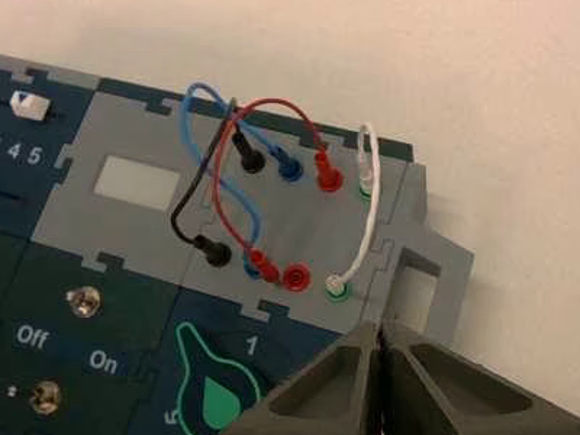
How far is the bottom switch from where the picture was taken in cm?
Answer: roughly 34.1 cm
